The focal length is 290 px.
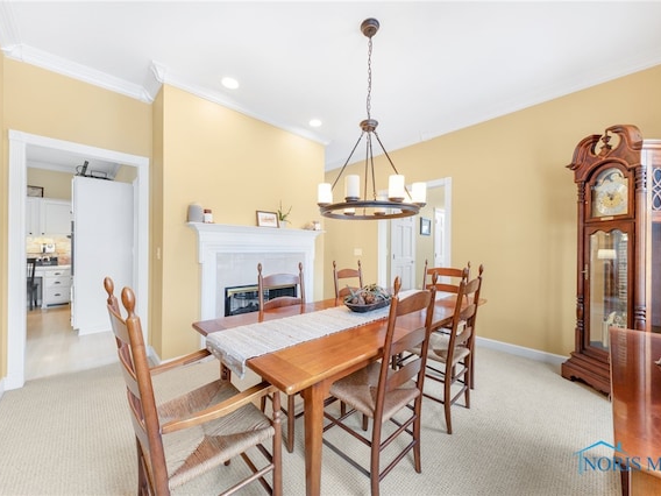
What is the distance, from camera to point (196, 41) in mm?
2349

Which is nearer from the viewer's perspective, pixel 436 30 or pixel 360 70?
pixel 436 30

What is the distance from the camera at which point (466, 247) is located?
371cm

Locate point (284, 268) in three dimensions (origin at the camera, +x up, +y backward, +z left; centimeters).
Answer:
(-27, -381, 60)

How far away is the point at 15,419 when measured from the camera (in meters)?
2.00

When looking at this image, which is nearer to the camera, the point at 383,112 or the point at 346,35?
the point at 346,35

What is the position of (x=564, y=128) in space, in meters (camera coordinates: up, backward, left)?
(1.20, -2.95, -2.36)

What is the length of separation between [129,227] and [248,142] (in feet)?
7.65

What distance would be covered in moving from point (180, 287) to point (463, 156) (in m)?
3.65

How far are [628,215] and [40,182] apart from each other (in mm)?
8370

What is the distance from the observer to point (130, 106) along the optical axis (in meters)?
3.01

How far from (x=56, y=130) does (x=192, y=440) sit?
302 centimetres

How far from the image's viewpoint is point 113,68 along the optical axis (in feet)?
8.85

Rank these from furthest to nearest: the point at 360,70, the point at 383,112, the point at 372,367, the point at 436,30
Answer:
the point at 383,112, the point at 360,70, the point at 436,30, the point at 372,367

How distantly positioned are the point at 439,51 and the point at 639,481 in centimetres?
278

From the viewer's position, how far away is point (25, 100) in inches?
97.8

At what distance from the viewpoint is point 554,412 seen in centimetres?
215

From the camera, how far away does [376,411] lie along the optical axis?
135 cm

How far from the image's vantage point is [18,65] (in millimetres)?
2454

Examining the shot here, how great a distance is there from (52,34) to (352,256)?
4300mm

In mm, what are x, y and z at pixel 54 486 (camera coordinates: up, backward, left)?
(-1204, -1469, 1398)

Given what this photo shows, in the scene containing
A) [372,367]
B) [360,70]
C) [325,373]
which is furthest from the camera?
[360,70]
